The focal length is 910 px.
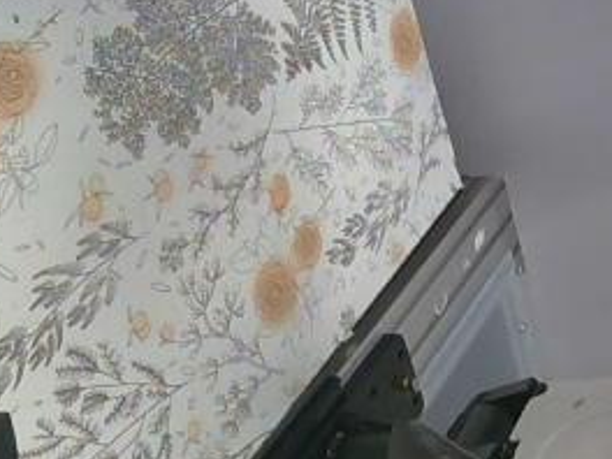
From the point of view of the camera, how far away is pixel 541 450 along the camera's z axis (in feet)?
1.44

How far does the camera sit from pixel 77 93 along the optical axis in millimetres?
402

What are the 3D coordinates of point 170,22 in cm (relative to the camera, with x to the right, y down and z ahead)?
(-6.7, -10.0, 45.1)

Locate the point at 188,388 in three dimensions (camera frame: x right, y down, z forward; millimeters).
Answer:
(-60, 81, 457)

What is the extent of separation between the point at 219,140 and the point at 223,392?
0.13 meters

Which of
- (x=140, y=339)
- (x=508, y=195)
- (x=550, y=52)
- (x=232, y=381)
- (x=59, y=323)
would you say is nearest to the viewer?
(x=59, y=323)

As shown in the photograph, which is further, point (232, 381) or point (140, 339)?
point (232, 381)

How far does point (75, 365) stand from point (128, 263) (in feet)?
0.18

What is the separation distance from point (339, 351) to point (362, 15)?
0.691 ft

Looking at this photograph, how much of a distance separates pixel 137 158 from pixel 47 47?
68 mm

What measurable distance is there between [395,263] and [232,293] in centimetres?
17.0

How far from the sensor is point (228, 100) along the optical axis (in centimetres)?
48.6

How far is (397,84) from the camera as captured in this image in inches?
24.73

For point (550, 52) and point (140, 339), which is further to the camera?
point (550, 52)

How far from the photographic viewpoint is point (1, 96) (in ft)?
1.21

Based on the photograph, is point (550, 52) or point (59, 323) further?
point (550, 52)

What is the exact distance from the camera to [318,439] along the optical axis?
0.53m

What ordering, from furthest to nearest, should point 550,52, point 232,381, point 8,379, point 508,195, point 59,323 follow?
point 508,195 → point 550,52 → point 232,381 → point 59,323 → point 8,379

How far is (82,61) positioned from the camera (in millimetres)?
405

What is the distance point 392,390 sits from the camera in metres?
0.61

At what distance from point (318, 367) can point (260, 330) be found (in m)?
0.06

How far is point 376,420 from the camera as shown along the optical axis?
58.2 cm

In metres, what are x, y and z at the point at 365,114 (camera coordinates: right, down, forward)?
(0.036, -0.071, 0.595)
